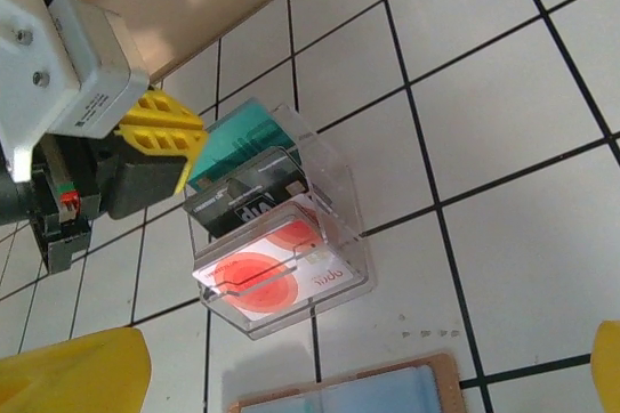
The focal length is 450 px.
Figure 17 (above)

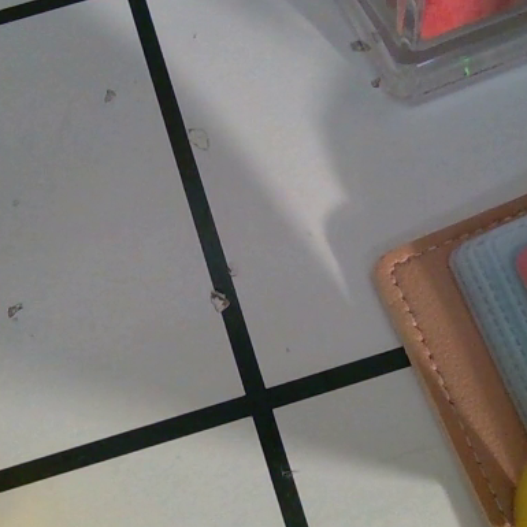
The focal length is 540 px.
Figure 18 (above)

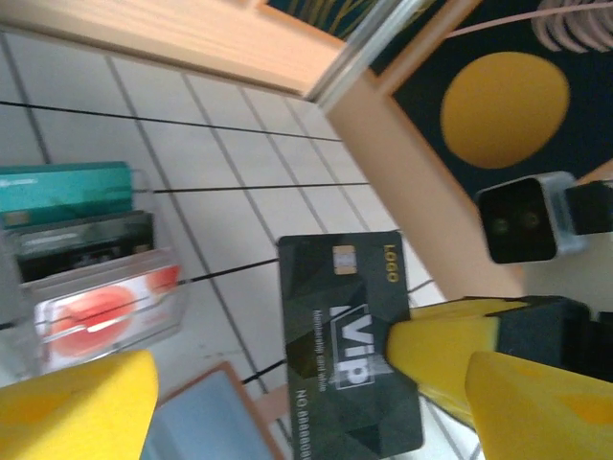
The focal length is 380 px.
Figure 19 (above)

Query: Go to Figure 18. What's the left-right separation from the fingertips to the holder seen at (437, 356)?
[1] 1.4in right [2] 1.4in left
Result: [1]
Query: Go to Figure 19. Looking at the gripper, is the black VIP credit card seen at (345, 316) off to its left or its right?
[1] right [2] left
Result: [1]
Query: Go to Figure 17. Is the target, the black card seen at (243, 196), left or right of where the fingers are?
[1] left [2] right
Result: [1]
